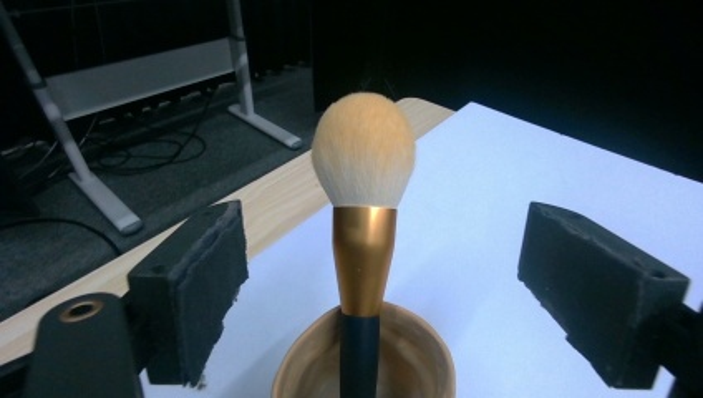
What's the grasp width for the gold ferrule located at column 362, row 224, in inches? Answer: Around 0.9 inches, I'd say.
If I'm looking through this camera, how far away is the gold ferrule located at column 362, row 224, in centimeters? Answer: I'd estimate 15.0 centimeters.
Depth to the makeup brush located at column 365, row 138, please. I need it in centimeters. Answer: 14.8 centimeters.
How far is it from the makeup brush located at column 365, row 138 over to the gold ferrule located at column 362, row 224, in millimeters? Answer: 36 millimeters or so.
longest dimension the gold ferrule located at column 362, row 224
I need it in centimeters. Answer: I'd put the gold ferrule located at column 362, row 224 at 4.5 centimeters.
